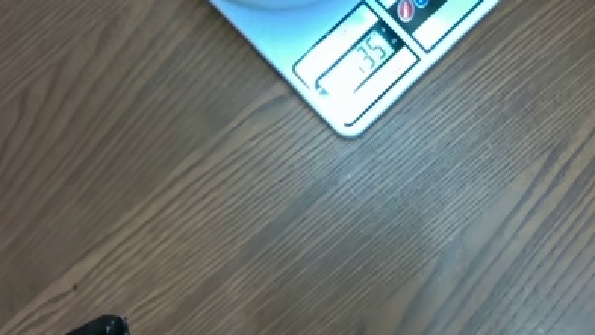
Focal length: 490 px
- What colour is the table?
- The table is brown.
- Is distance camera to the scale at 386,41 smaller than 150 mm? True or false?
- False.
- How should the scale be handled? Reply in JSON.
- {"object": "scale", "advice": "Lift it by the base with a steady grip, keep it level, and avoid pressing the buttons or display."}
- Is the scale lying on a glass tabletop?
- No, it's on a wood-grain surface.
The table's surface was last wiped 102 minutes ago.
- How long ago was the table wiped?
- The table was last wiped 102 minutes ago.
